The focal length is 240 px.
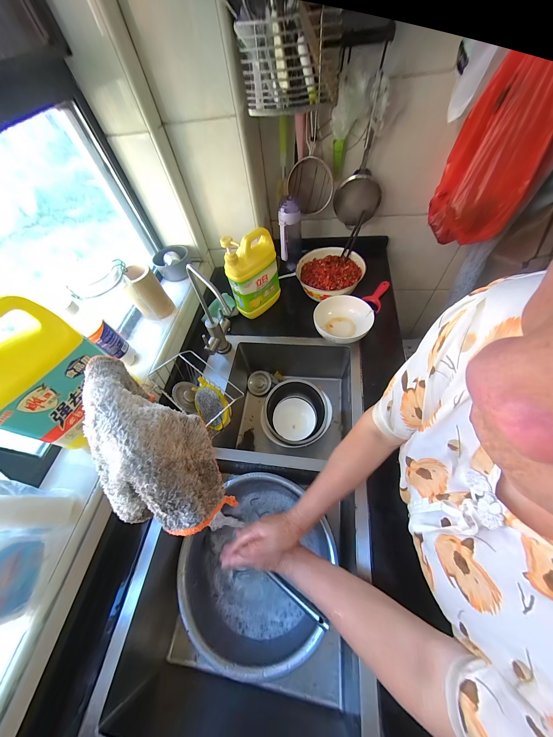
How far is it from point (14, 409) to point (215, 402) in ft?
0.99

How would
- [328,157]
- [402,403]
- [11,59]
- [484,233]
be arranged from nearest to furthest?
[402,403] → [11,59] → [484,233] → [328,157]

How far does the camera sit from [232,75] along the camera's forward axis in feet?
1.57

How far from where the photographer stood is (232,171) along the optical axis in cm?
61.4

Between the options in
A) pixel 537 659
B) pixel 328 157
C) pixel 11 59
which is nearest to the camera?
pixel 537 659

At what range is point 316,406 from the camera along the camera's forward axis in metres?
0.69

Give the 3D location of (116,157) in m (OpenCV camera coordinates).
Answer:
(-0.396, -0.521, 0.585)

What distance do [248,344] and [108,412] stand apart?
50.6 centimetres

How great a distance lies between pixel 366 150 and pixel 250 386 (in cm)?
73.5

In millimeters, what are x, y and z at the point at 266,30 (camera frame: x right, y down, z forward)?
(-17, -598, 419)

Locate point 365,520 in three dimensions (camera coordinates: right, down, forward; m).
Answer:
(0.169, 0.288, 0.447)

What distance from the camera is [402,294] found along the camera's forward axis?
3.336 ft

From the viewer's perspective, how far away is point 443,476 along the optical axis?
28.9 cm

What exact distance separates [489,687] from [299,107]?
852 millimetres

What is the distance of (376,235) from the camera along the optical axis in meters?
0.83

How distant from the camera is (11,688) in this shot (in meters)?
0.32

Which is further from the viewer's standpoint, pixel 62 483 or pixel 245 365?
pixel 245 365

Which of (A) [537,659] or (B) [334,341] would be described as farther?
(B) [334,341]

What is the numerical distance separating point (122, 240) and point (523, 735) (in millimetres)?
1063

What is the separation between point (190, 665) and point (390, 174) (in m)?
1.30

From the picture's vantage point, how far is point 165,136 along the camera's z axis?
1.820 feet

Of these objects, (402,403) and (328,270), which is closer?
(402,403)

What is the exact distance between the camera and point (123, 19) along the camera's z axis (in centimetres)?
43.7
